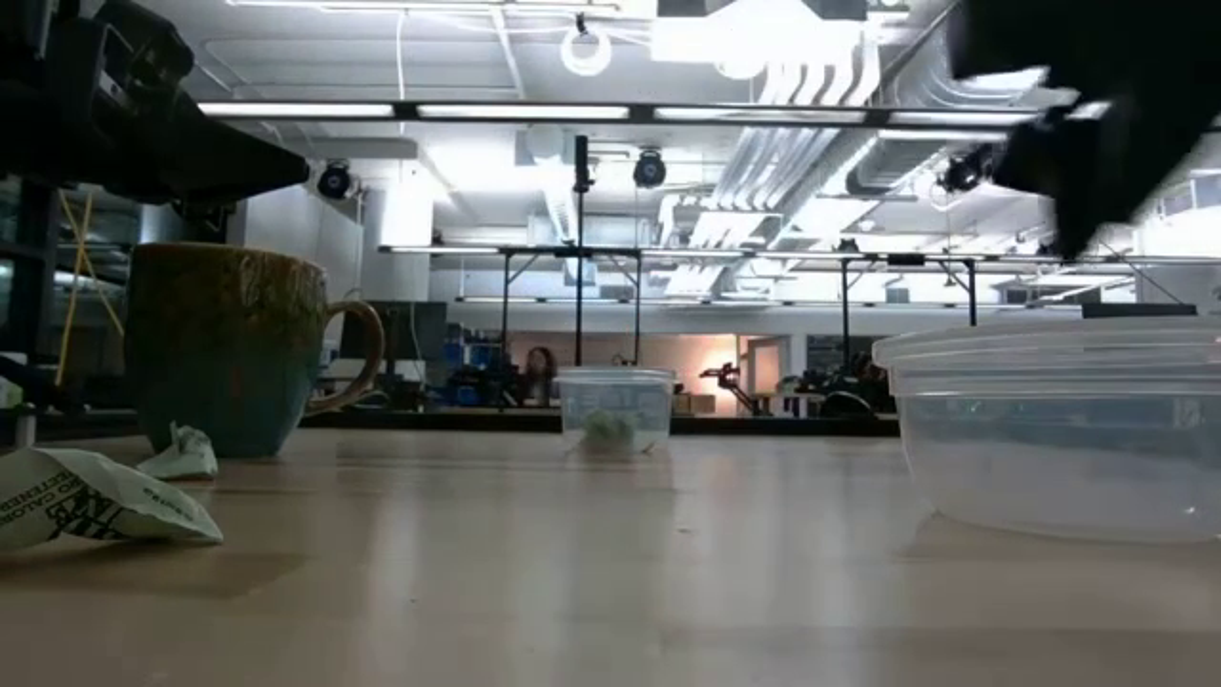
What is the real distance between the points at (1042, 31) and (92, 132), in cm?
46.2
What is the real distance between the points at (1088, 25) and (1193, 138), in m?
0.08
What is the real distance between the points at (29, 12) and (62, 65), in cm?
12.4
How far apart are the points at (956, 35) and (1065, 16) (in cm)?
4.5
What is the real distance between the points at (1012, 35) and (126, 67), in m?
0.49
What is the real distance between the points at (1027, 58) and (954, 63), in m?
0.03
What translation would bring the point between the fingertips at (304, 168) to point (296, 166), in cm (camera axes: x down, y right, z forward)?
0.3, 0.2, -1.3
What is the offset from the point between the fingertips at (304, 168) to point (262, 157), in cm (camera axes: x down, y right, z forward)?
-0.1, -1.5, -2.3
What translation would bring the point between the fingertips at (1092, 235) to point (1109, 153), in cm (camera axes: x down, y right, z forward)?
-3.1, -0.6, -1.7
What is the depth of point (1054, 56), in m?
0.31
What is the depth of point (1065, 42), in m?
0.31
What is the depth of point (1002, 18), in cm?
28.7
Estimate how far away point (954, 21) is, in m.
0.32
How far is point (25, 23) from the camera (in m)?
0.37
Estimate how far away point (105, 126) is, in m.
0.36
